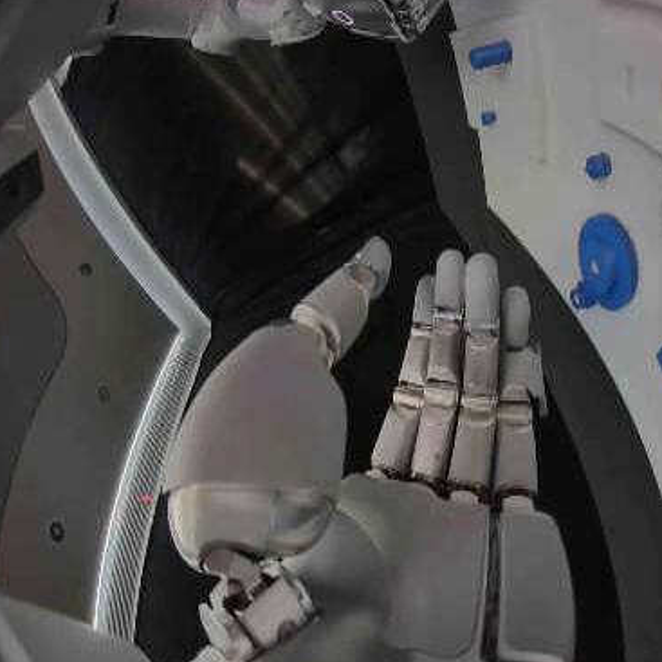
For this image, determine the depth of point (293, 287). 1.348 m
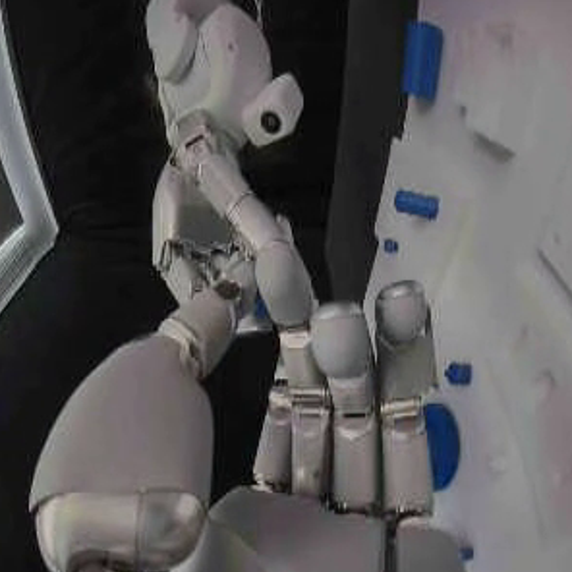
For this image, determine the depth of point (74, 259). 1.138 m
